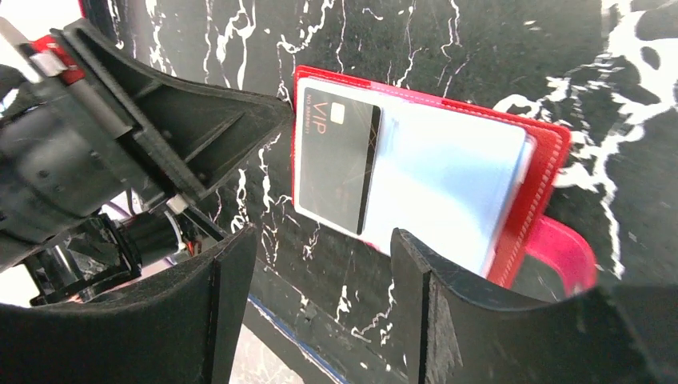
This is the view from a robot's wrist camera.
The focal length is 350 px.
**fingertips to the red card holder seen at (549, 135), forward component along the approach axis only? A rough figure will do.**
27 mm

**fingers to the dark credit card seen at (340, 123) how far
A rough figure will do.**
80 mm

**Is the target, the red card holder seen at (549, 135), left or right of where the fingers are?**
Right

